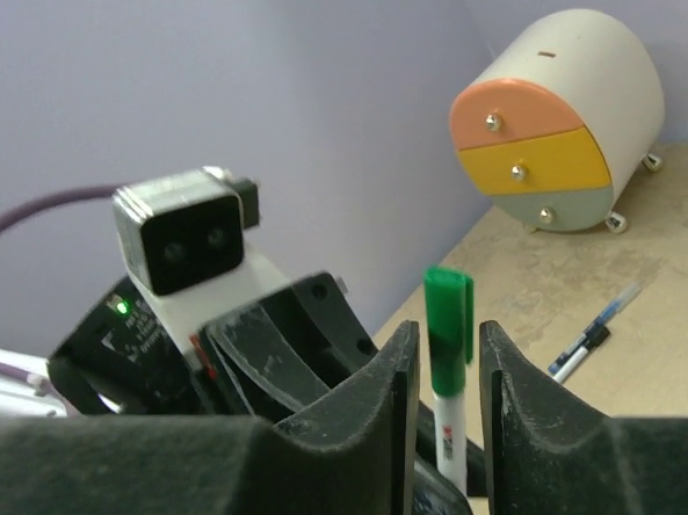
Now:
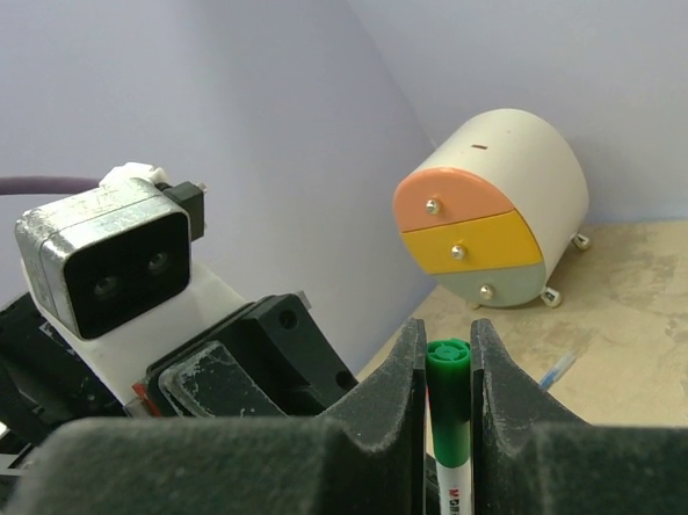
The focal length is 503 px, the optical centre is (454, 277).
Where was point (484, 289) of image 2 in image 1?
[544, 212]
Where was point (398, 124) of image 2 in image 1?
[454, 30]
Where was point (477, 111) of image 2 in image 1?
[542, 13]
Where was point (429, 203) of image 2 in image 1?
[489, 119]
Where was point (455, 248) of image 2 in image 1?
[515, 168]
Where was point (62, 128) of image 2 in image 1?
[109, 39]
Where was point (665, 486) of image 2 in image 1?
on the gripper
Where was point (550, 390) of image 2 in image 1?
[612, 321]
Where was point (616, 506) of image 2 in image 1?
on the gripper
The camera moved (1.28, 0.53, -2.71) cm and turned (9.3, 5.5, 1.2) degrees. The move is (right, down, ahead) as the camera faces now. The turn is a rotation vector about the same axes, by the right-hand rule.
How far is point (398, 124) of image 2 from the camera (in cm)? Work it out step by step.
In image 1: (454, 30)
Lens distortion: small
With the camera's turn undone = (454, 30) rotated by (-9.3, -5.5, -1.2) degrees = (403, 124)
Parallax in x = 403 − 398 = 5 px, too small to triangulate
Depth ≈ 94.4 cm
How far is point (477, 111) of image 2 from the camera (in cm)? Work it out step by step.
In image 1: (542, 13)
Lens distortion: small
With the camera's turn undone = (542, 13) rotated by (-9.3, -5.5, -1.2) degrees = (484, 111)
Parallax in x = 484 − 477 = 7 px, too small to triangulate
Depth ≈ 85.5 cm
